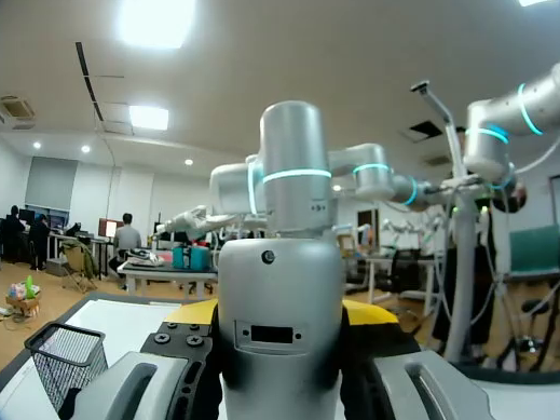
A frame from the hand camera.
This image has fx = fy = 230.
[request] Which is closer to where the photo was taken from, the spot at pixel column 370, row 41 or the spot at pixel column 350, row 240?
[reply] the spot at pixel column 370, row 41
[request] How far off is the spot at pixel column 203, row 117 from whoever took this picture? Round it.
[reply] 2.9 m
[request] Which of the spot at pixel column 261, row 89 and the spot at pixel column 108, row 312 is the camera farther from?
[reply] the spot at pixel column 261, row 89
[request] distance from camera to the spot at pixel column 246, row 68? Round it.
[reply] 2.0 m
